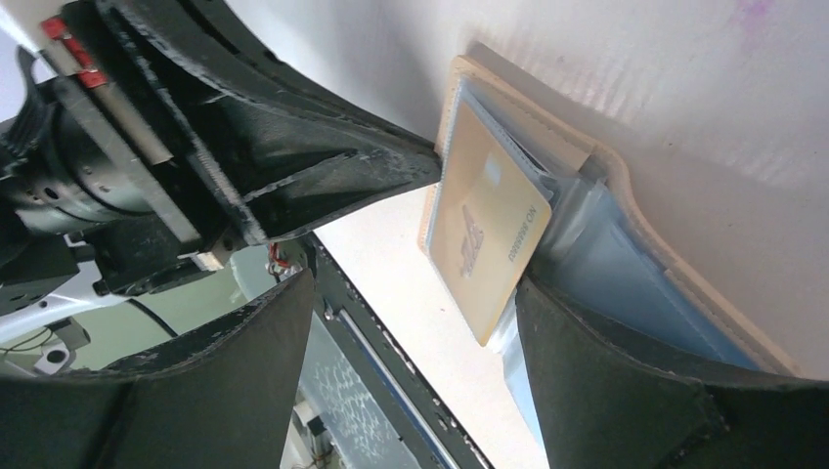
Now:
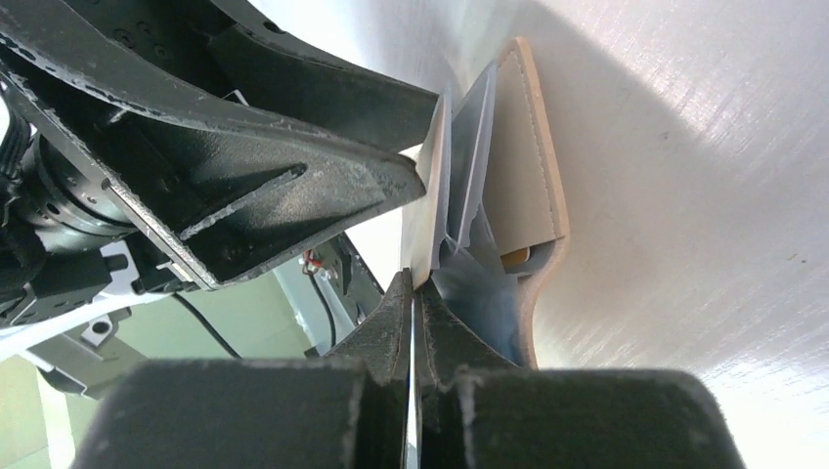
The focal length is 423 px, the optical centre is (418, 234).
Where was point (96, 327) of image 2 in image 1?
[51, 356]
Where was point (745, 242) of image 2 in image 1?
[630, 134]
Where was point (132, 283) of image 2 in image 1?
[94, 284]
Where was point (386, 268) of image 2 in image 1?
[349, 251]
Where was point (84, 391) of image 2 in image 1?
hidden
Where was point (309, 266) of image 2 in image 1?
[275, 267]
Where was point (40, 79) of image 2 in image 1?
moved
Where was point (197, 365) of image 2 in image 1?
on the gripper
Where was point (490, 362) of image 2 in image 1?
on the gripper
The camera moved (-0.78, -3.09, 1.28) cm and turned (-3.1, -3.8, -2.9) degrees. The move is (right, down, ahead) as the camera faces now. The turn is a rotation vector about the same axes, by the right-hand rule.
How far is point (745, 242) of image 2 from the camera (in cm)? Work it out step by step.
Match in image 1: (630, 134)
Lens distortion: small
With the camera's turn undone = (630, 134) rotated by (3.1, 3.8, 2.9) degrees = (675, 117)
Parallax in y = 117 − 242 = -125 px
Pixels from centre = 117 − 234 = -117 px
Depth = (focal length × move down − pixels from centre × move ahead) / parallax = (423 × (-3.09) − (-117) × 1.28) / (-125) = (-1307.07 − (-149.76)) / (-125) = -1157.31 / (-125) = 9.3 cm
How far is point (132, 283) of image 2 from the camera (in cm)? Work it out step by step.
Match in image 1: (94, 284)
Lens distortion: small
With the camera's turn undone = (94, 284) rotated by (3.1, 3.8, 2.9) degrees = (136, 244)
Parallax in y = 244 − 283 = -39 px
Pixels from centre = 244 − 234 = 10 px
Depth = (focal length × move down − pixels from centre × move ahead) / parallax = (423 × (-3.09) − 10 × 1.28) / (-39) = (-1307.07 − 12.8) / (-39) = -1319.87 / (-39) = 33.8 cm
